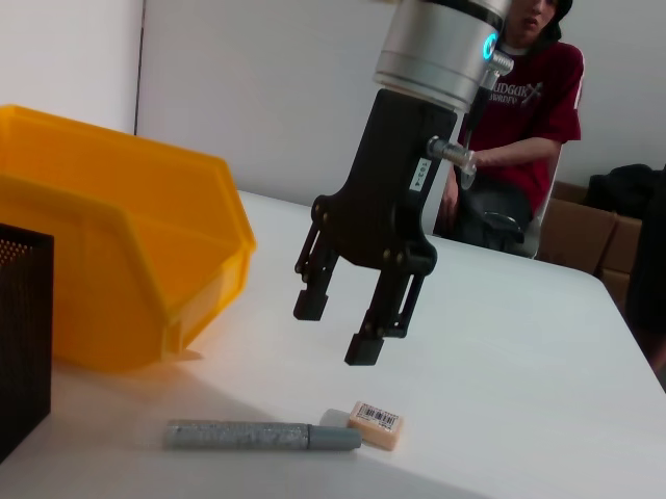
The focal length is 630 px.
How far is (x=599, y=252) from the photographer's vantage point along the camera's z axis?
8.602ft

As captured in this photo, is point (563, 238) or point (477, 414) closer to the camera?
point (477, 414)

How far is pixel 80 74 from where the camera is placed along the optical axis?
656mm

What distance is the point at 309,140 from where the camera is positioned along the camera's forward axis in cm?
78.1

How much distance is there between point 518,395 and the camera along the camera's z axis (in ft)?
1.543

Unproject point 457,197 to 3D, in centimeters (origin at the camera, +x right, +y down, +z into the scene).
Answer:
(41.0, -17.7, 198.5)

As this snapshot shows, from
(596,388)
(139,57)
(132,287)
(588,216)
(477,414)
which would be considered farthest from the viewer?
(588,216)

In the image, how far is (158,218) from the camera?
0.481m

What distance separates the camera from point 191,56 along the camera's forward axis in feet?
2.517

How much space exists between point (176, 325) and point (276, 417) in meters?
0.085

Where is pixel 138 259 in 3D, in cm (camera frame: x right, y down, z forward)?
(-10.4, 0.3, 35.2)

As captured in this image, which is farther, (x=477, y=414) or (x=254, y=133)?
(x=254, y=133)

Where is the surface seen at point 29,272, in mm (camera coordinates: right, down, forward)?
(-141, 9, 304)

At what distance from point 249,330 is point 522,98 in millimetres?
1779

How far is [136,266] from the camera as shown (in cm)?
35.5

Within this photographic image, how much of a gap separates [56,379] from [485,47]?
311mm

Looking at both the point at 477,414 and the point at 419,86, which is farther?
the point at 477,414

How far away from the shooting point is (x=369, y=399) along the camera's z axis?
16.93 inches

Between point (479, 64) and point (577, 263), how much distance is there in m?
2.536

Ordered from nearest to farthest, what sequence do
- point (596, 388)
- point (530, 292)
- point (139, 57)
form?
point (596, 388) < point (530, 292) < point (139, 57)

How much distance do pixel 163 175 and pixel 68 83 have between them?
0.796ft

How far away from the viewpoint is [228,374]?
42.7cm

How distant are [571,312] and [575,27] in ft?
7.707
